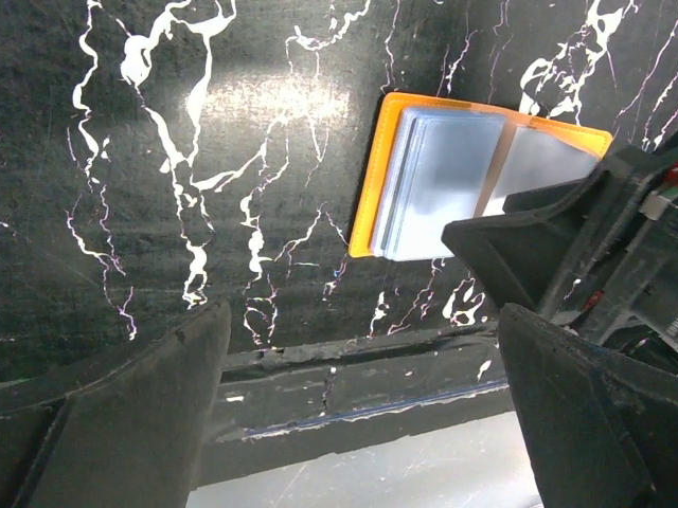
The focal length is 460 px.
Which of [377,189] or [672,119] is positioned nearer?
[377,189]

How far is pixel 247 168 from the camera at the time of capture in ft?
0.801

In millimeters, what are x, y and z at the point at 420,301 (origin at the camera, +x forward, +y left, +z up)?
(351, -63, -36)

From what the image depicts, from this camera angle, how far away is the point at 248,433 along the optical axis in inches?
14.67

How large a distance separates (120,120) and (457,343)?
315 mm

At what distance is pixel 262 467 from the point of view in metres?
0.404

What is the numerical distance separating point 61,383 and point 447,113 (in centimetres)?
22.4

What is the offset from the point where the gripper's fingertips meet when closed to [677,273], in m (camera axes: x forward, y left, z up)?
(0.019, -0.124, 0.012)

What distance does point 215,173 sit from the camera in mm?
240

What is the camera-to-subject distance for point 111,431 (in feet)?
0.282

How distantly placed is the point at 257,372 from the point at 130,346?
0.805 ft

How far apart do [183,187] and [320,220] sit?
3.14 inches

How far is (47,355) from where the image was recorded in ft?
0.885

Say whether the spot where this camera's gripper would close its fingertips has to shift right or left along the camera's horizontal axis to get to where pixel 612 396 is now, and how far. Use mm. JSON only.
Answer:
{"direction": "right", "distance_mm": 42}

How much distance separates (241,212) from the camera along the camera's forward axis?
0.844 feet

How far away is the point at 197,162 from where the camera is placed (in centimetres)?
23.4

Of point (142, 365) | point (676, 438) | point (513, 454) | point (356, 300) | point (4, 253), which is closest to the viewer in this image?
point (676, 438)

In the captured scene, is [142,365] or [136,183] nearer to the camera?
[142,365]

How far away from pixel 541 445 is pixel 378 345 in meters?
0.261

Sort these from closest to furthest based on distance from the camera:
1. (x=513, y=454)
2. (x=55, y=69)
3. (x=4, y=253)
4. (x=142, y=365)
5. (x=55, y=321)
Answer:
(x=142, y=365), (x=55, y=69), (x=4, y=253), (x=55, y=321), (x=513, y=454)

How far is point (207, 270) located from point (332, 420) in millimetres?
200

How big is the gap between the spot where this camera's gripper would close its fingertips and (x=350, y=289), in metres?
0.170

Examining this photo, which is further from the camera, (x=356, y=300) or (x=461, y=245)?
(x=356, y=300)

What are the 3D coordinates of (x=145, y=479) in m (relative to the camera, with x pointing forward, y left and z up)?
(0.099, 0.041, -0.048)

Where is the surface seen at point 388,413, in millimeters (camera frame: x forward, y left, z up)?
(421, -46, -148)

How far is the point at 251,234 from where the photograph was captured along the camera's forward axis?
10.55 inches

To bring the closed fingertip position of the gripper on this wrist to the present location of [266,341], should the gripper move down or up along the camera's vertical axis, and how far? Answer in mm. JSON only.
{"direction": "down", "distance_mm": 41}
